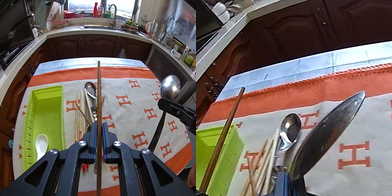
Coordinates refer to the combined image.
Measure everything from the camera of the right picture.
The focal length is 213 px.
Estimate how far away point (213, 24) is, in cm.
85.6
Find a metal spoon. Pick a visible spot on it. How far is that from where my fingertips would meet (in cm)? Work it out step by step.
Where the fingertips would meet: pixel (290, 179), depth ≈ 12.9 cm
Metal spoon: pixel (326, 135), depth ≈ 11.6 cm
Ahead = object depth − fingertip depth = 11.6 − 12.9 = -1.3 cm
Right of the fingertips ≈ 2.0 cm
Down from the fingertips ≈ -2.9 cm
Distance = √(ahead² + right² + down²) = √((-1.3)² + 2.0² + (-2.9)²) = 3.8 cm
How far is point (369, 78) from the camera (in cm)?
39.2
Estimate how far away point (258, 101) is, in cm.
49.0
